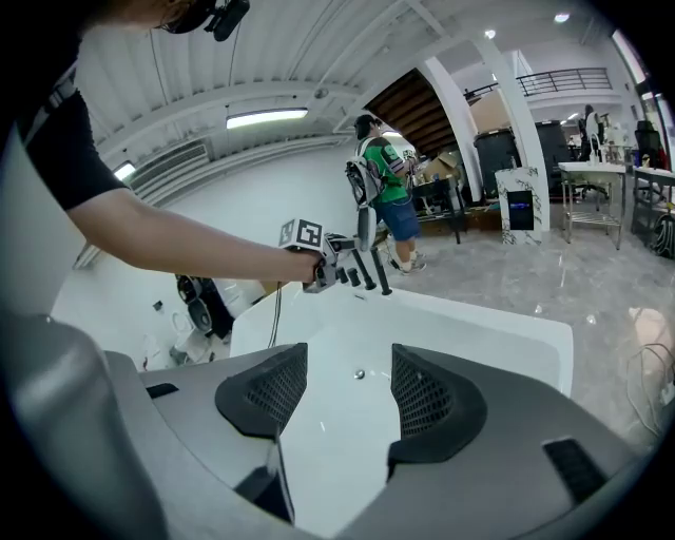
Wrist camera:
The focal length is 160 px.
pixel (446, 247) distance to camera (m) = 1.94
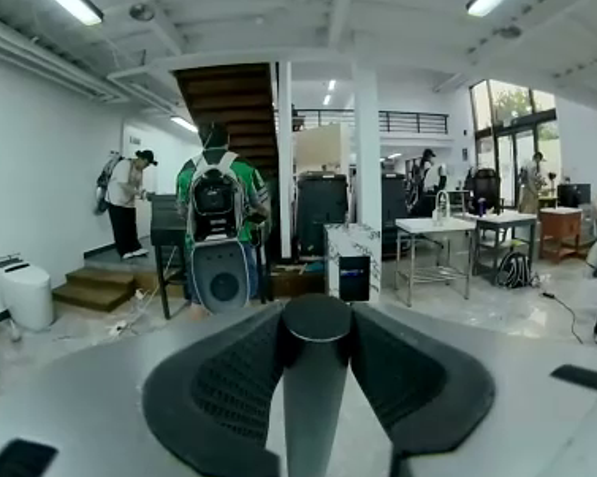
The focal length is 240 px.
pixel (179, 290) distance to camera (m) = 2.56
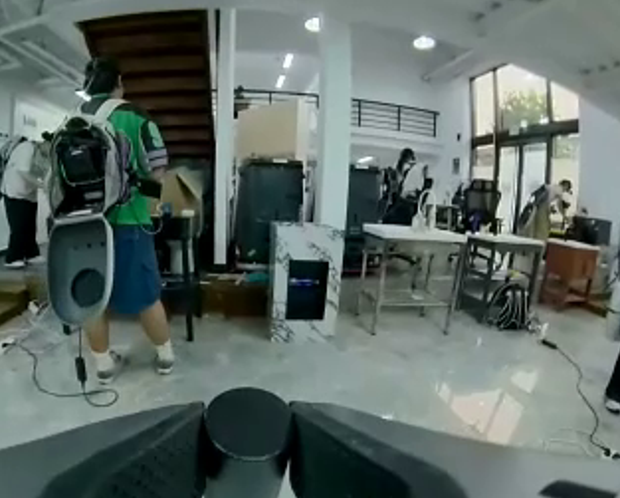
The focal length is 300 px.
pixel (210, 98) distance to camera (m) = 3.18
